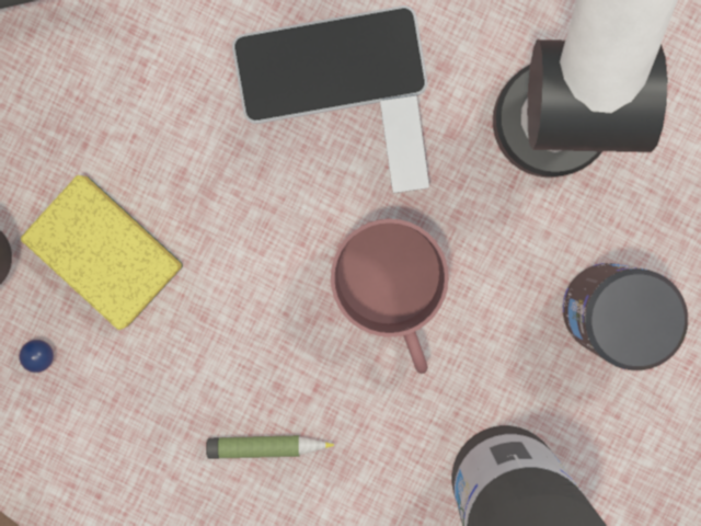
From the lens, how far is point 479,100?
3.008 feet

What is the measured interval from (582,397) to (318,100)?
323mm

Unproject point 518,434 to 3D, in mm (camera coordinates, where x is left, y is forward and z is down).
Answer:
(-132, 890, 135)

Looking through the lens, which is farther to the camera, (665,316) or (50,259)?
(50,259)

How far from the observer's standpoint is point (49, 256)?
902 millimetres

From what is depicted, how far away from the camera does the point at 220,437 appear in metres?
0.923

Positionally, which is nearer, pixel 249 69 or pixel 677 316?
pixel 677 316

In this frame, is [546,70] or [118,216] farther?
[118,216]

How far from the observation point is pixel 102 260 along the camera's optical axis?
0.901 metres

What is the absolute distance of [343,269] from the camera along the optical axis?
921 mm

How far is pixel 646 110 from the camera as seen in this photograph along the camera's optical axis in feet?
2.276

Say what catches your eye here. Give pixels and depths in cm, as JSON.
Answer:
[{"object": "block", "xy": [404, 145], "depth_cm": 88.6}, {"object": "ball", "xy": [36, 356], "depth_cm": 90.6}, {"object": "phone", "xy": [330, 65], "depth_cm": 91.0}, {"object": "sponge", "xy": [101, 251], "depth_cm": 90.1}]

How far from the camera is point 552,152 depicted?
88.2 cm

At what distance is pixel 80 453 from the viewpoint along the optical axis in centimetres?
93.6

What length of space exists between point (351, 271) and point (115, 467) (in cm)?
25.3

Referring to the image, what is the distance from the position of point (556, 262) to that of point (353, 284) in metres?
0.166

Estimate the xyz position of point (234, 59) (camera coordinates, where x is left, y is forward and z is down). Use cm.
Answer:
(9.3, 91.3, -16.4)

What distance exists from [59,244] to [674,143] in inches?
19.66
